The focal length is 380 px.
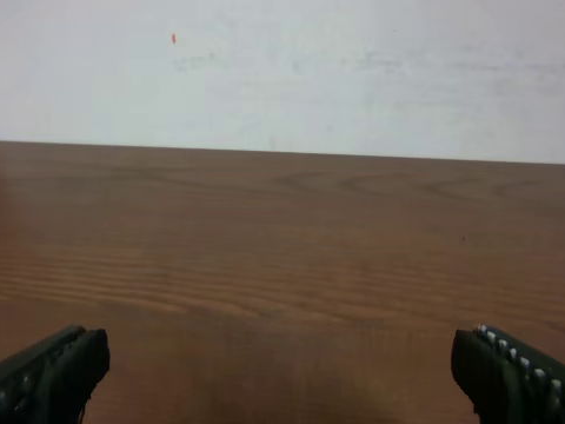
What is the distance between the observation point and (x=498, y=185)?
0.534 metres

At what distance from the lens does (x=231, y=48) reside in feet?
1.814

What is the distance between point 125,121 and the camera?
622 mm

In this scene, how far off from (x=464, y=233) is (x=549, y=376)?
15.65 inches

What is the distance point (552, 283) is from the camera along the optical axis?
1.194ft

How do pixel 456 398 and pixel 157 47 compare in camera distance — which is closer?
pixel 456 398

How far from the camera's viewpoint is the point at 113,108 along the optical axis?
0.612 meters

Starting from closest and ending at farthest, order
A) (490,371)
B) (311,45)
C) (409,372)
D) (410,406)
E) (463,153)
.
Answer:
1. (490,371)
2. (410,406)
3. (409,372)
4. (311,45)
5. (463,153)

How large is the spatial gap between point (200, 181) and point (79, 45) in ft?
0.926

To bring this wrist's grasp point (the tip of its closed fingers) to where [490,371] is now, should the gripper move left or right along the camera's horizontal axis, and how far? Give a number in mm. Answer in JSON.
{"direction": "right", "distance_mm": 49}

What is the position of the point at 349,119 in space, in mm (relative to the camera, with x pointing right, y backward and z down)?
(103, -592, -143)

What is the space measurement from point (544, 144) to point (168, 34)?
59.0 centimetres

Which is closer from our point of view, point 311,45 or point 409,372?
point 409,372

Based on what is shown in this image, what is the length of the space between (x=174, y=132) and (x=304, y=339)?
1.444 feet

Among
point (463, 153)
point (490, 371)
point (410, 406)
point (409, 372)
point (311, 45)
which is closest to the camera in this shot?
point (490, 371)

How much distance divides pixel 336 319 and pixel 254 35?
413 millimetres

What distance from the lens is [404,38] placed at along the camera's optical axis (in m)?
0.527

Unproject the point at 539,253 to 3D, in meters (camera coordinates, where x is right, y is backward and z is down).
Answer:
(0.274, -0.404, 0.045)

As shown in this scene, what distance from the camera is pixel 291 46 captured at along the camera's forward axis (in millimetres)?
545

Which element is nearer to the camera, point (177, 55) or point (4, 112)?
point (177, 55)

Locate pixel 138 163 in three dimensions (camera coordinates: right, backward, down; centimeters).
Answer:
(-22.0, -58.4, -7.5)

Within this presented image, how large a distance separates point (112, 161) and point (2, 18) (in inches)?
10.11

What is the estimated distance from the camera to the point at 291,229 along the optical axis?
436mm

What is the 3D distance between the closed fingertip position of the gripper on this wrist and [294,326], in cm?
22.9

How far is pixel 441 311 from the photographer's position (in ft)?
1.090

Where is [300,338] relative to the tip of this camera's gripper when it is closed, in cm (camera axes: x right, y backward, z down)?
(1.5, -21.0, 6.7)

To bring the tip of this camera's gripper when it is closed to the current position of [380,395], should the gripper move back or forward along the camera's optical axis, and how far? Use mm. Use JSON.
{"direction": "forward", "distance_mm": 169}
